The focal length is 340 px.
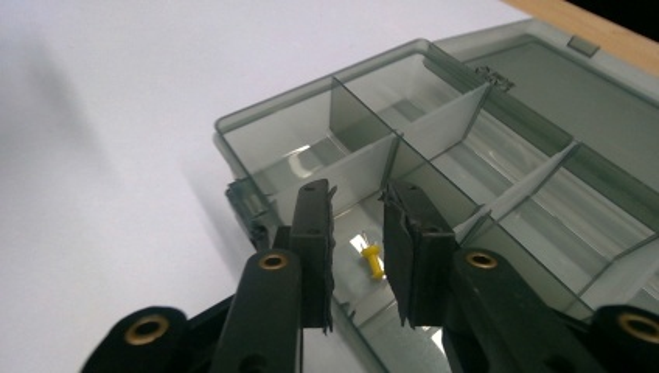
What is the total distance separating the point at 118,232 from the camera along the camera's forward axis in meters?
0.16

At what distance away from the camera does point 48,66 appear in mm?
234

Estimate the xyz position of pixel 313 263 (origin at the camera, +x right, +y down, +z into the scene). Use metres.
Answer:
(-0.003, 0.017, 0.075)

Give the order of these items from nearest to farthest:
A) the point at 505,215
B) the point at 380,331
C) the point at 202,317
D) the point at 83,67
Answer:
the point at 202,317 < the point at 380,331 < the point at 505,215 < the point at 83,67

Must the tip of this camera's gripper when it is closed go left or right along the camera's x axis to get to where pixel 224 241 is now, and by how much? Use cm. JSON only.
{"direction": "left", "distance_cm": 5.9}

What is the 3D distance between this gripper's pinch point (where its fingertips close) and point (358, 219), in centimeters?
5.8

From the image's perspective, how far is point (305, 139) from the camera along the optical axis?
19.1 centimetres

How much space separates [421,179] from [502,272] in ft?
0.28

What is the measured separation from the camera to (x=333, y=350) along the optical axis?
13.5cm

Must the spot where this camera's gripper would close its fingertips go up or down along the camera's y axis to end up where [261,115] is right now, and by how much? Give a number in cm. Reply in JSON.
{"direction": "up", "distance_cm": 4.2}

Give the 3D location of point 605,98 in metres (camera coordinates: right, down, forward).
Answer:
(0.191, -0.061, 0.230)

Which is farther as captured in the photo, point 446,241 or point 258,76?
point 258,76

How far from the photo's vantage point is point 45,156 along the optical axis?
0.618 feet

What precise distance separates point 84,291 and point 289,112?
4.81 inches

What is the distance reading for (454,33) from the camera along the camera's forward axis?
27.6cm

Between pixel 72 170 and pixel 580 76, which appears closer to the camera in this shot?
pixel 72 170

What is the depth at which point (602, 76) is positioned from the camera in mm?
241

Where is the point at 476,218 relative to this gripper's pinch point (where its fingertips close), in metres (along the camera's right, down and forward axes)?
(0.045, 0.003, 0.009)

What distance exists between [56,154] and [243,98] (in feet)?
0.36

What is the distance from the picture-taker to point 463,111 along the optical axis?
0.563 feet

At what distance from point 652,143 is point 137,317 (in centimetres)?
28.1

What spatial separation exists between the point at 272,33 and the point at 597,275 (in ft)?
0.85

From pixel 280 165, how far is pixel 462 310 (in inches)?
5.45

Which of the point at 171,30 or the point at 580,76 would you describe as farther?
the point at 171,30

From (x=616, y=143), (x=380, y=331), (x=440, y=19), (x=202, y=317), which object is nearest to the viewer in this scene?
(x=202, y=317)

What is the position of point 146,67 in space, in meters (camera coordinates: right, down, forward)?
(-0.128, -0.085, 0.237)

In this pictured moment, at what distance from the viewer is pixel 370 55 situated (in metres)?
0.26
